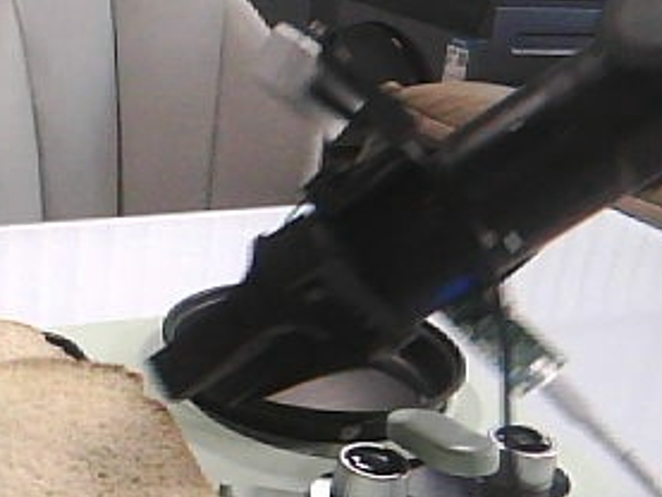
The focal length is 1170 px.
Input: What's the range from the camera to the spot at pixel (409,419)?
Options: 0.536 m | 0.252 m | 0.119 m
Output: 0.536 m
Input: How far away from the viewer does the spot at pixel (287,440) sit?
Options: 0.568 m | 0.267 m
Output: 0.568 m
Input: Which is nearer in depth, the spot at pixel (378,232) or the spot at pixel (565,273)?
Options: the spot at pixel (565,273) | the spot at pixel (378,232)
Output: the spot at pixel (378,232)
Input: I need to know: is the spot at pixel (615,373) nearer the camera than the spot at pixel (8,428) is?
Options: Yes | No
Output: No
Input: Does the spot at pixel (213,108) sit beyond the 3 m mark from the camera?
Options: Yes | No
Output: No
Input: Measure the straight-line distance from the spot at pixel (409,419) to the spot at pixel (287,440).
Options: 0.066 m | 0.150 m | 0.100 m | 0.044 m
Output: 0.066 m
